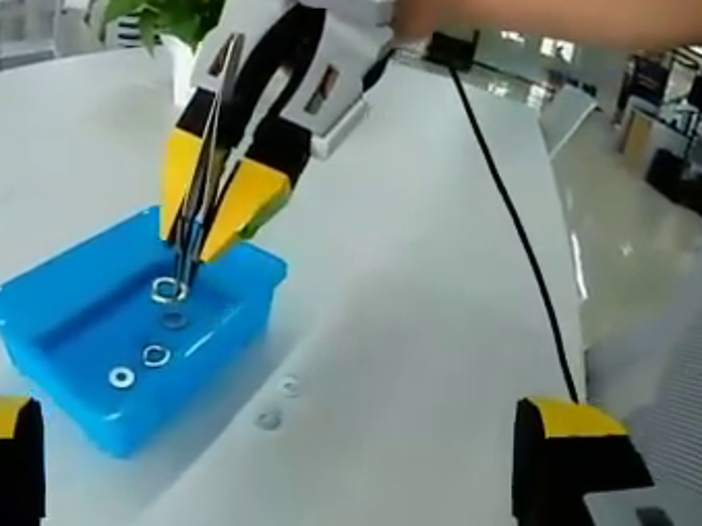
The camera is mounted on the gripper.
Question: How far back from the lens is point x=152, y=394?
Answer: 19.3 cm

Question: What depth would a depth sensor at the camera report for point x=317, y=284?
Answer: 37.2 cm

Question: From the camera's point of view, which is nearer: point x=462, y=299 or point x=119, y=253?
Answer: point x=119, y=253

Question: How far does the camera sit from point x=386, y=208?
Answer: 52.0 cm

